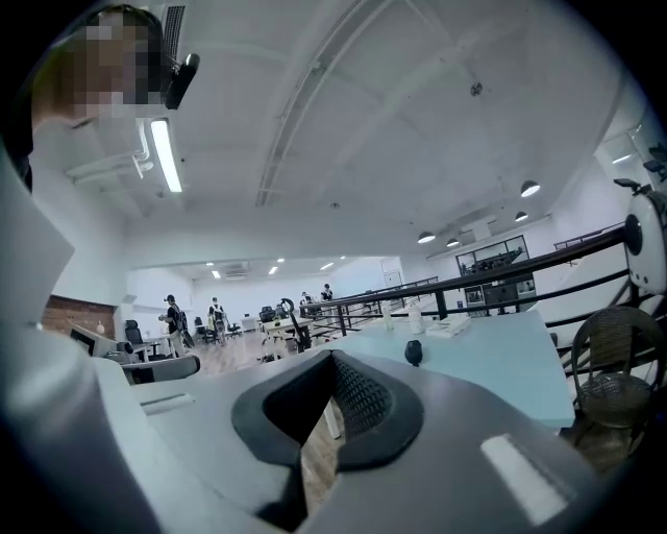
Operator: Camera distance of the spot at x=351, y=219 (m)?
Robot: Somewhere near 4.598 m.
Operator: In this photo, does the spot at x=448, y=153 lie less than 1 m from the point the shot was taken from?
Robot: Nope.
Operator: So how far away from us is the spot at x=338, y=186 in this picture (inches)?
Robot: Around 137.0 in.
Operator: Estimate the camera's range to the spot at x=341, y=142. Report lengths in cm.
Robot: Estimated at 232.5 cm.
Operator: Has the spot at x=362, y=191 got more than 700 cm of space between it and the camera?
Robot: Nope.
